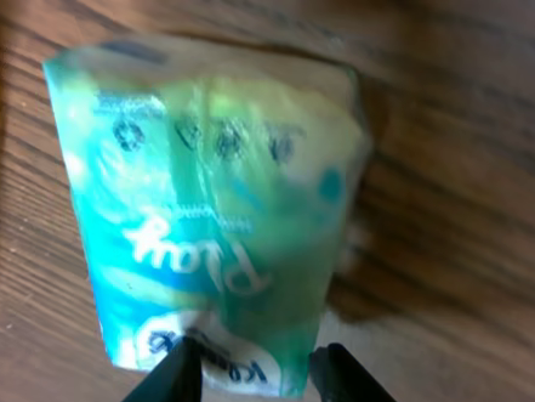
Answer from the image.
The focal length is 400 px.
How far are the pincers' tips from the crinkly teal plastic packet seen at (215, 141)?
5.5 cm
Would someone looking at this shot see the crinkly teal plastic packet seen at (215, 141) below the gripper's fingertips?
no
